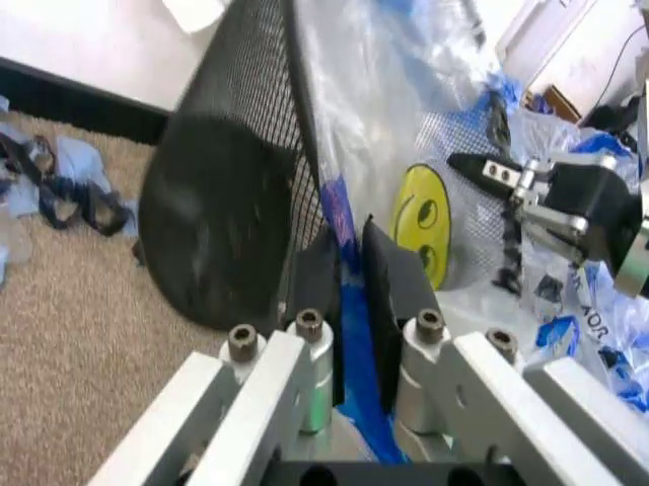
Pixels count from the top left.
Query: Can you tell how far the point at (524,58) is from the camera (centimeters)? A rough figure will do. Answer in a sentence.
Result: I'd say 244 cm.
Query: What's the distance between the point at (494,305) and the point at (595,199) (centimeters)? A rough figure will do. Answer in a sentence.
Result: They're about 8 cm apart.
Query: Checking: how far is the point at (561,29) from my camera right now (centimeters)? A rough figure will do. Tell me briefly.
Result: Estimated at 230 cm.
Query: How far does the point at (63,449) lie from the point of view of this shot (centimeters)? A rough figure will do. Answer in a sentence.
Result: That's 28 cm.
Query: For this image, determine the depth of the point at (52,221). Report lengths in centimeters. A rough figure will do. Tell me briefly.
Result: Maybe 36 cm.
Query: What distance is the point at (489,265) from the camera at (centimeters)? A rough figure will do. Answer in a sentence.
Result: The point at (489,265) sits about 25 cm away.
